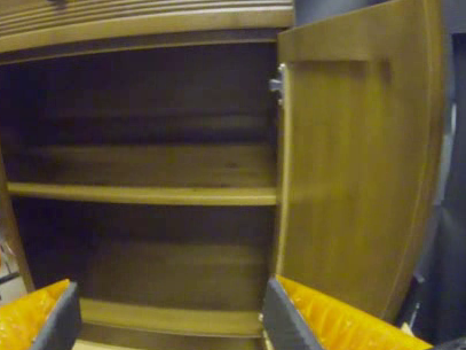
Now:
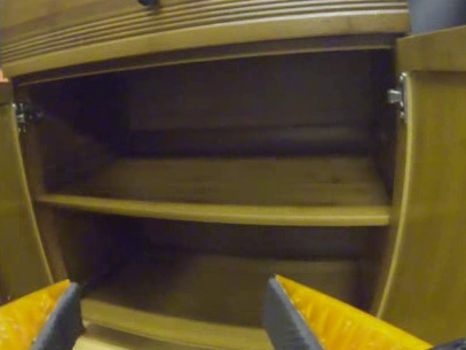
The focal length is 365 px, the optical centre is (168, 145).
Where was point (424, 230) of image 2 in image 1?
[301, 207]
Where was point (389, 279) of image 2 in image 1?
[280, 255]
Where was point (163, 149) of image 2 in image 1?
[72, 138]
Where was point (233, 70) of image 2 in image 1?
[139, 62]
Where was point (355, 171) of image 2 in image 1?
[251, 156]
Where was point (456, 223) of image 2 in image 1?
[324, 196]
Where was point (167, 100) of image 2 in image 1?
[76, 90]
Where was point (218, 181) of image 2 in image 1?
[119, 166]
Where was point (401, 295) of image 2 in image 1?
[290, 270]
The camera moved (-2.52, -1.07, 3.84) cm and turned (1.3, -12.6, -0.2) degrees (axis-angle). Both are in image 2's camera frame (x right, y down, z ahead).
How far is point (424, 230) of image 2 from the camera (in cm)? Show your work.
Same point in image 1: (301, 207)
Lens distortion: too large to triangulate
Depth by eye ~ 25.3 cm
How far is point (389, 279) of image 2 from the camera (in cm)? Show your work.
Same point in image 1: (280, 255)
Lens distortion: too large to triangulate
Depth by eye ~ 32.6 cm
